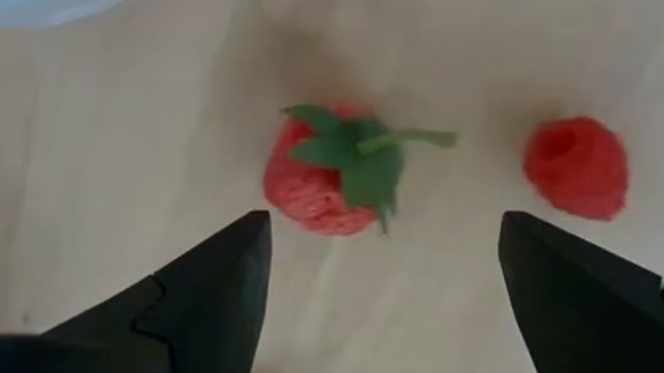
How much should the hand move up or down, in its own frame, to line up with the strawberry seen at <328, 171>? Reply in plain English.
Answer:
Just 0.7 cm up.
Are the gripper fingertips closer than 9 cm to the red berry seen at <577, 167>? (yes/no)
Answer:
Yes.
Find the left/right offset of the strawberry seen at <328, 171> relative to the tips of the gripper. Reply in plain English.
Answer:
Estimate: 0.9 cm to the left.
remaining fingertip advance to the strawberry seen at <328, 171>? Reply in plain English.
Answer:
The strawberry seen at <328, 171> is 1.6 cm ahead.
